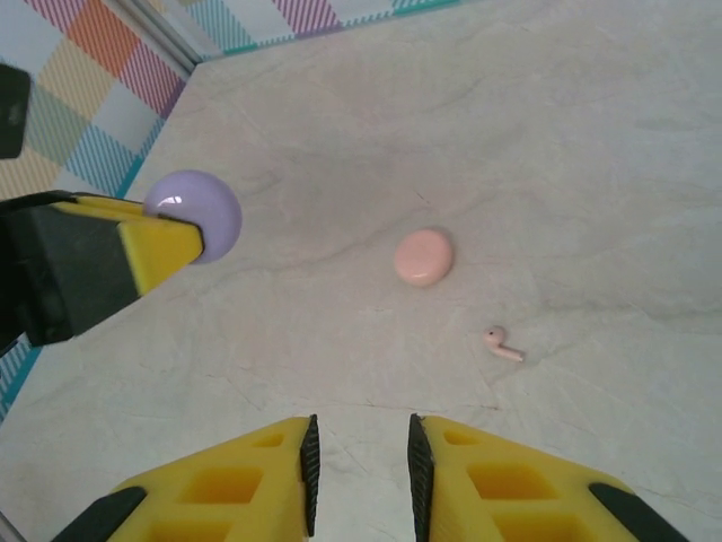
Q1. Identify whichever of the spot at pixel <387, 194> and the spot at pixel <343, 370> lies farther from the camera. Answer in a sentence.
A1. My answer is the spot at pixel <387, 194>.

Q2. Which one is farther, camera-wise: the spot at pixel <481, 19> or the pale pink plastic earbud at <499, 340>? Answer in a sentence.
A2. I'd go with the spot at pixel <481, 19>.

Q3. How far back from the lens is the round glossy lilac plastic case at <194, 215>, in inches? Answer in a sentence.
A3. It's about 8.7 inches away.

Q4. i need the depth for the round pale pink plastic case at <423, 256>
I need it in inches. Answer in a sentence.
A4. The round pale pink plastic case at <423, 256> sits about 14.3 inches away.

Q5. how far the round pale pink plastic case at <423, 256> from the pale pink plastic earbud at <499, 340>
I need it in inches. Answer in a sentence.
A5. I get 3.6 inches.

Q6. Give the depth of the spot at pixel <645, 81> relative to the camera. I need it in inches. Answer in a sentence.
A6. It's about 14.0 inches away.

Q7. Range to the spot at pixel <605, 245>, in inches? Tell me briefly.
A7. Roughly 12.5 inches.

